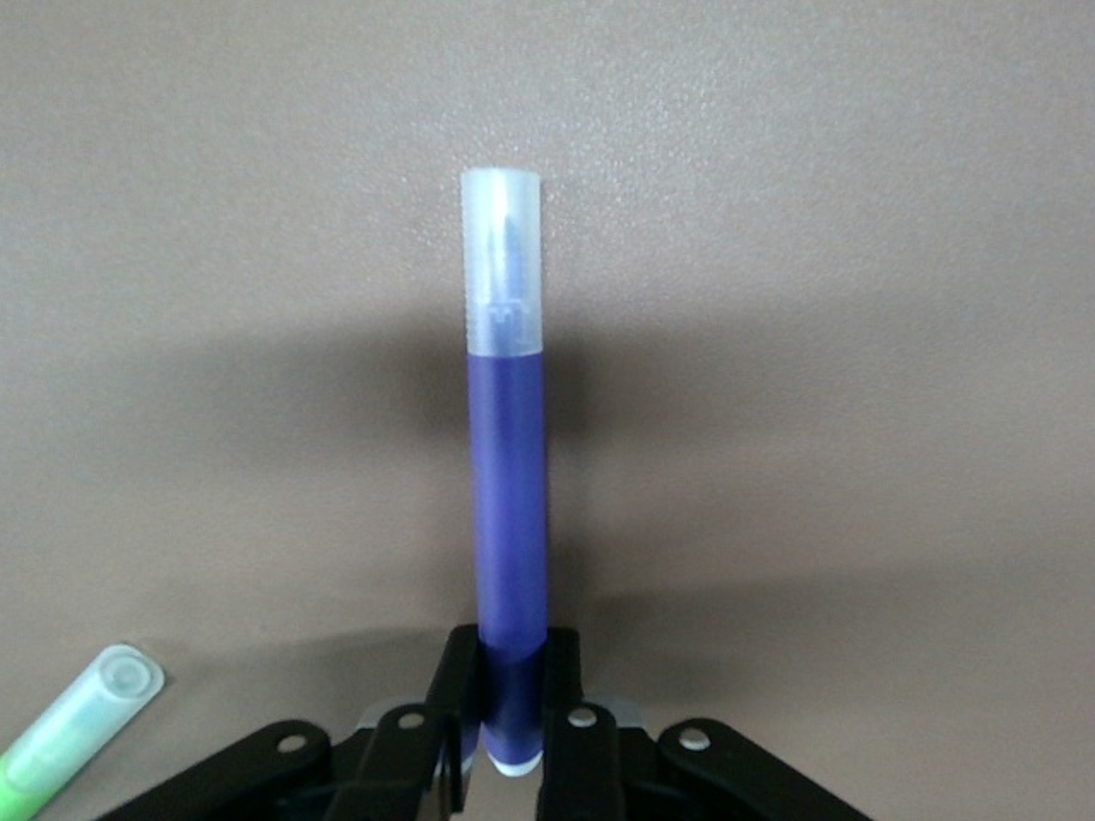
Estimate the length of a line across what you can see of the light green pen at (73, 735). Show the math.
Real size ≈ 1.5 cm
Edge pixels: (47, 709), (94, 756)
Size in pixels = √((94 − 47)² + (756 − 709)²) = 66 px
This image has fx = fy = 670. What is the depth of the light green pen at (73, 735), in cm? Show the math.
Distance from the camera = focal length × real size / size in pixels = 670 × 1.5 / 66 = 15.2 cm
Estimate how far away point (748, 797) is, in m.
0.095
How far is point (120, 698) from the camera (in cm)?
14.9
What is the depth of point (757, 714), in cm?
15.9
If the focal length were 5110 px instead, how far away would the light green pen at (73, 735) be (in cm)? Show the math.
Distance from the camera = focal length × real size / size in pixels = 5110 × 1.5 / 66 = 116.1 cm
